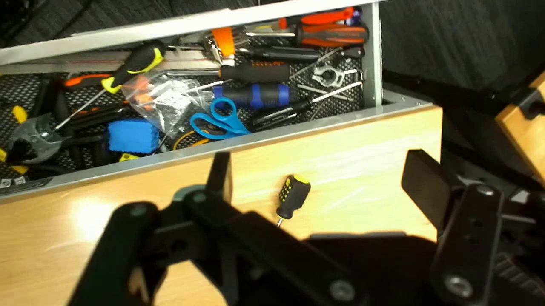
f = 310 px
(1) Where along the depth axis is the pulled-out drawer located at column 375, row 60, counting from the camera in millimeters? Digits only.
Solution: 482
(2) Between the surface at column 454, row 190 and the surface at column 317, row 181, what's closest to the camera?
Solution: surface at column 454, row 190
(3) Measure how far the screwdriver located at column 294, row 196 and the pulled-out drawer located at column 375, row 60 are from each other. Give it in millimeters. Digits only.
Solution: 250
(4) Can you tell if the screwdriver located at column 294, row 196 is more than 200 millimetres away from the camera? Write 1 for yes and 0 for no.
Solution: 1
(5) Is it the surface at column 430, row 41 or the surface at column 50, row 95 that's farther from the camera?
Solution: surface at column 430, row 41
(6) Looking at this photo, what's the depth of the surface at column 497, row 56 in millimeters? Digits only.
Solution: 1418
